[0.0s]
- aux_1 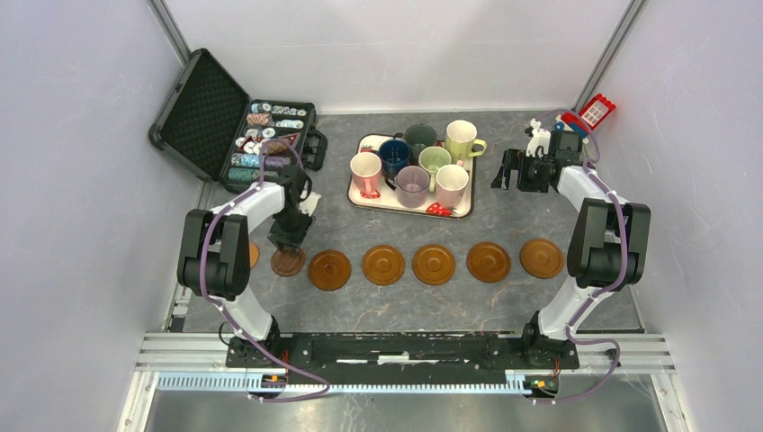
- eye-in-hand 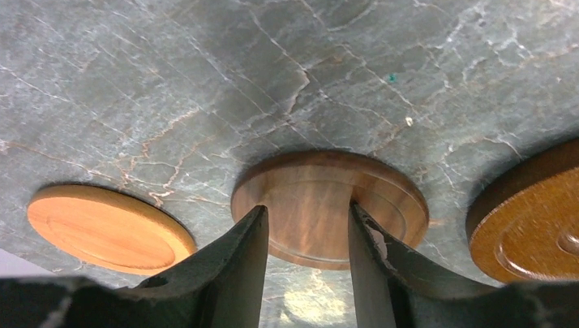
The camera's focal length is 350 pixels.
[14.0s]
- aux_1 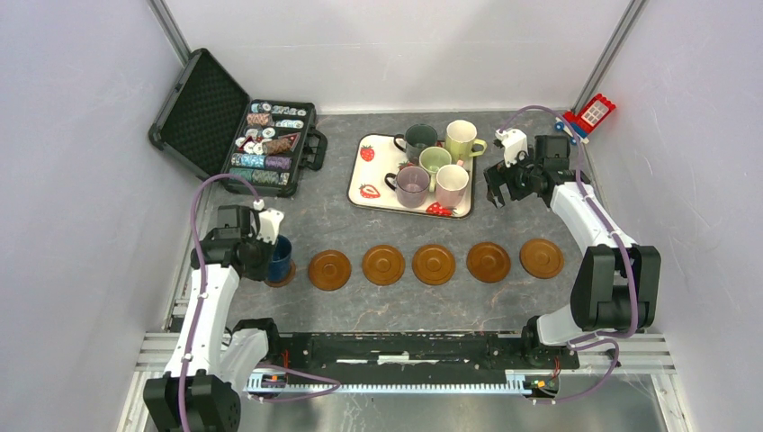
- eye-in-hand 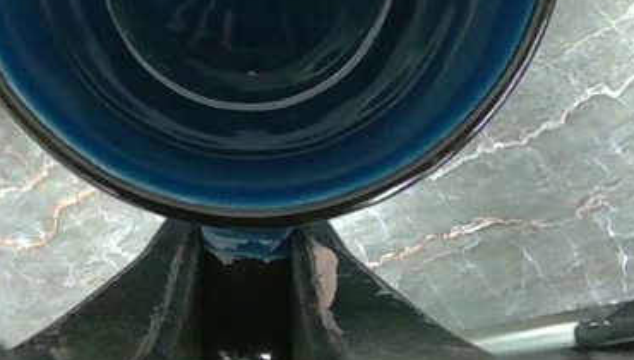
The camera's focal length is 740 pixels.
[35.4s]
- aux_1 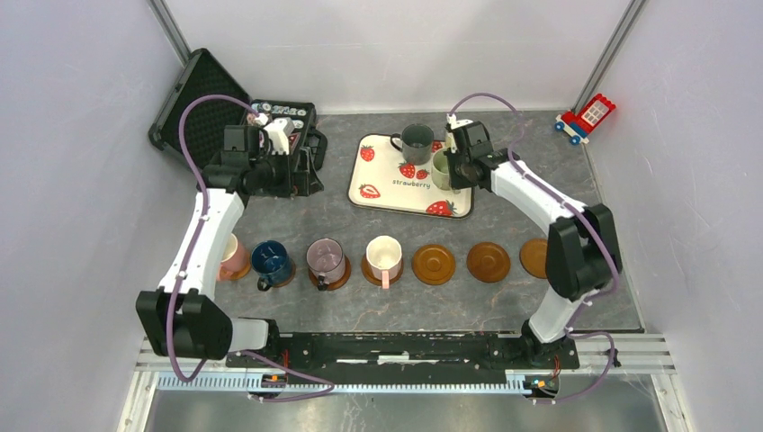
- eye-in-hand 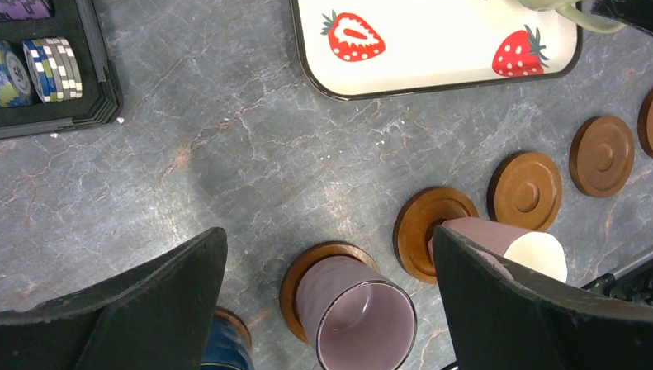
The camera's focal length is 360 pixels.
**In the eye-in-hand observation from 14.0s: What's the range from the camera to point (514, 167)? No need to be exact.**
238 mm

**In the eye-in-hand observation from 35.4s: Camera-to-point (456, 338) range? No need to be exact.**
119 mm

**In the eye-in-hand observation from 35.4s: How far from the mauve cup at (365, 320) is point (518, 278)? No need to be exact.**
292 mm

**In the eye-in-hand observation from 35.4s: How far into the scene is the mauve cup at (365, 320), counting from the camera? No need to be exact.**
357 mm

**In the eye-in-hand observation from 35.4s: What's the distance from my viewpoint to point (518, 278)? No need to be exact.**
88 mm

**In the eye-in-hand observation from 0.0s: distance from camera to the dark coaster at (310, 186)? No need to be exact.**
139 mm

